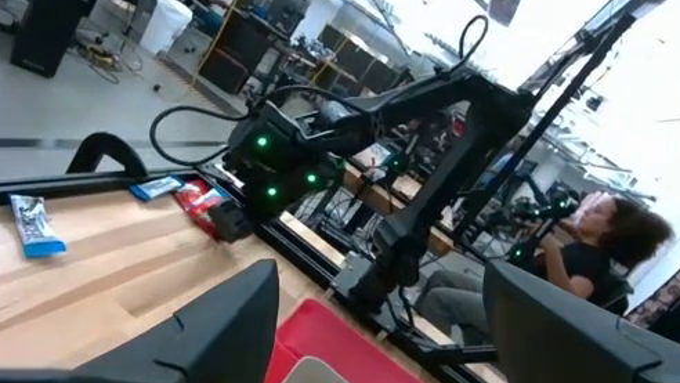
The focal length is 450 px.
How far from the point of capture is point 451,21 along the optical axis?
4.89m

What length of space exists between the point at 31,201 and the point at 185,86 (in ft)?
15.37

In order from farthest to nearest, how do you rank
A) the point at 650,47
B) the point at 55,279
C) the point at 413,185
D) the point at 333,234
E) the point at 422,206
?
1. the point at 650,47
2. the point at 333,234
3. the point at 413,185
4. the point at 422,206
5. the point at 55,279

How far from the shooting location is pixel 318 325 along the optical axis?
1.759ft

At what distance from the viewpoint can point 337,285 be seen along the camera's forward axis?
72.3 cm

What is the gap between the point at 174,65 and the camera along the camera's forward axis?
205.11 inches

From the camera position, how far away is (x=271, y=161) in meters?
0.56

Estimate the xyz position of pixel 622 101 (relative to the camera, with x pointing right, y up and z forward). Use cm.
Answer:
(270.3, 85.9, 424.1)

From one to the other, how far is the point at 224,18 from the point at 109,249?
5.11 metres

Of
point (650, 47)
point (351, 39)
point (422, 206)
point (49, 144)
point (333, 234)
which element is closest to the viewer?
point (422, 206)

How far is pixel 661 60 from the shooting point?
376.5cm

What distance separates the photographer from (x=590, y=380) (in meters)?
0.07

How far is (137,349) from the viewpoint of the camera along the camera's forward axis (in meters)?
0.06

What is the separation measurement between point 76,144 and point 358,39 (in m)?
3.41

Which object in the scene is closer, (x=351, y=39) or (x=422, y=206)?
(x=422, y=206)

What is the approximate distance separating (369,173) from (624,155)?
3670 millimetres

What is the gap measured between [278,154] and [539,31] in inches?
175.81

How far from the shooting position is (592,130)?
4446 millimetres

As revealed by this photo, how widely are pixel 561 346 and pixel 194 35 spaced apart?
5.78m

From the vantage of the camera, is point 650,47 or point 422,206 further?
point 650,47

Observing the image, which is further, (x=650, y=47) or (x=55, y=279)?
(x=650, y=47)

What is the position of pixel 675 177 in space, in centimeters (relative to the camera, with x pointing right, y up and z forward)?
(316.6, 13.0, 415.3)

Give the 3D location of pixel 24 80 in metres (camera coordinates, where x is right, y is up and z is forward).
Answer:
(-1.921, 0.672, 2.743)
